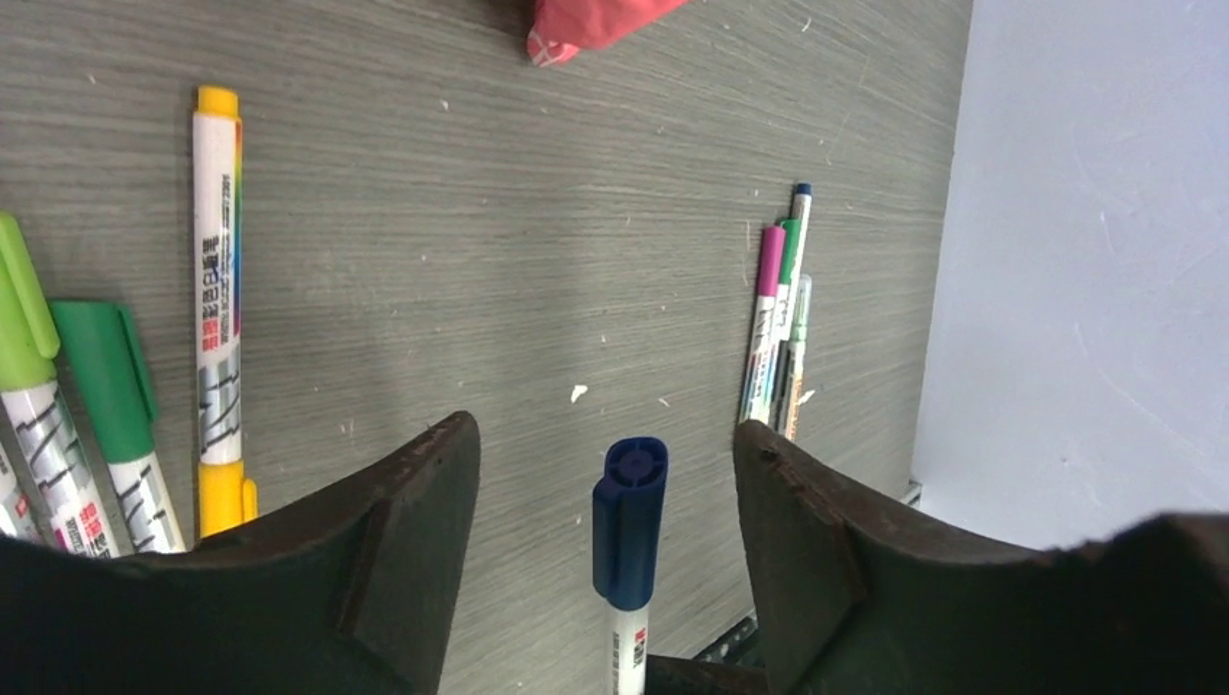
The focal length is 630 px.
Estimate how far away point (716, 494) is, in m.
0.385
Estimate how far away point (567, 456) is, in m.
0.284
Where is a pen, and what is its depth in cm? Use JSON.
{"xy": [96, 326], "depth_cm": 14.5}
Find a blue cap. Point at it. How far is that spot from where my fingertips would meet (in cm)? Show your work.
Where the fingertips would meet: at (603, 426), depth ~ 14.9 cm
Blue cap: at (629, 491), depth ~ 10.9 cm
Ahead = object depth - fingertip depth = 10.9 - 14.9 = -4.0 cm
Right of the fingertips ~ 0.5 cm
Down from the fingertips ~ 0.7 cm
Straight-line distance = sqrt(ahead**2 + right**2 + down**2) = sqrt((-4.0)**2 + 0.5**2 + 0.7**2) = 4.1 cm
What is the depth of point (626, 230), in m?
0.288
